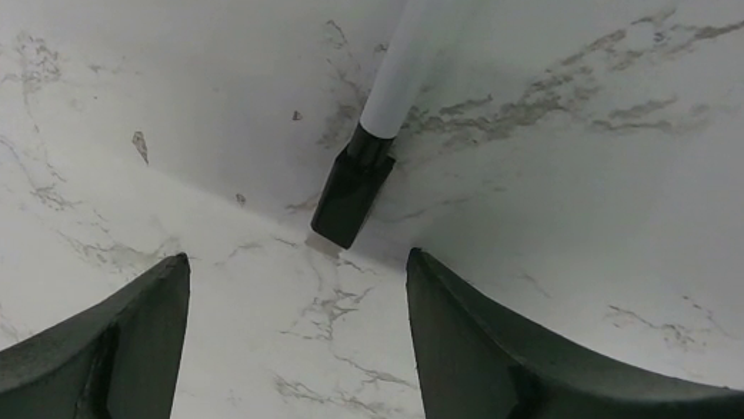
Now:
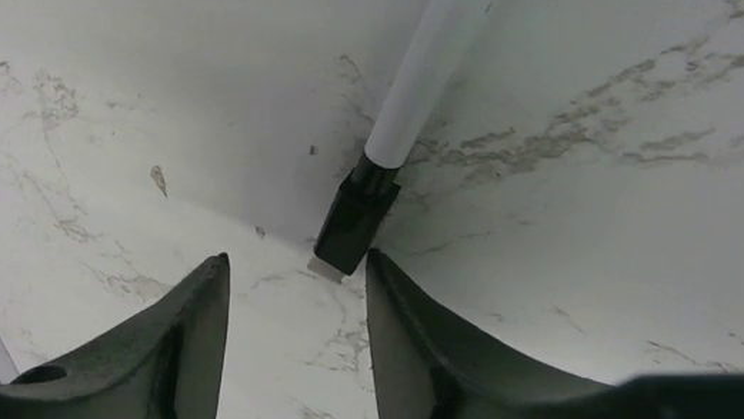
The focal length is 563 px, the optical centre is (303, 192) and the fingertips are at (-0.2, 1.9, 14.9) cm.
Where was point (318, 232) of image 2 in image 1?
[314, 205]
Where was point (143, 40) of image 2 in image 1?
[130, 2]
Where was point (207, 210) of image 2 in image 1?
[188, 179]
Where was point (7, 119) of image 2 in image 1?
out of view
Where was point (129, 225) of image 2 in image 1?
[108, 192]
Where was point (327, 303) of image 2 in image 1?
[305, 271]
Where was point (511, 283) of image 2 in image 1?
[484, 250]
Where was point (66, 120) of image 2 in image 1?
[47, 84]
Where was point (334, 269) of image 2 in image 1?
[331, 243]
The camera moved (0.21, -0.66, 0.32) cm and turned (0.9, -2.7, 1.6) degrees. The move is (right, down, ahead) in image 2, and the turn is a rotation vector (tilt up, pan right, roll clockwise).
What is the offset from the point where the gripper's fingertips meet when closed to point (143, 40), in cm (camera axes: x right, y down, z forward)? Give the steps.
Same point in image 1: (130, 2)
Lens distortion: small
Corrected for the turn = (130, 2) rotated by (-0.9, 2.7, -1.6) degrees = (154, 19)
Shift in y = 19 - 40 = -21 px
Pixels from centre = 19 - 192 = -173 px
Depth = (focal length * move down - pixels from centre * move ahead) / shift = (563 * (-0.66) - (-173) * 0.32) / (-21) = (-371.58 - (-55.36)) / (-21) = -316.22 / (-21) = 15.1 cm
Right of the camera = (x - centre x) * depth / focal length = (143 - 303) * 15.1 / 563 = -4.3 cm
Down from the camera = (y - centre y) * depth / focal length = (40 - 192) * 15.1 / 563 = -4.1 cm
Offset = (right, down, depth) - fingertips = (-4.3, -4.1, 15.1) - (-0.2, 1.9, 14.9) = (-4.1, -6.0, 0.2) cm
Between the fingers? no
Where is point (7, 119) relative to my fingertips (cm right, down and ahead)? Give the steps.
Same point in image 1: out of view, so can't triangulate
Depth ~ 20.4 cm
Right of the camera = (x - centre x) * depth / focal length = (7 - 303) * 20.4 / 563 = -10.7 cm
Down from the camera = (y - centre y) * depth / focal length = (119 - 192) * 20.4 / 563 = -2.6 cm
Offset = (right, down, depth) - fingertips = (-10.7, -2.6, 20.4) - (-0.2, 1.9, 14.9) = (-10.5, -4.5, 5.5) cm
Between the fingers? no
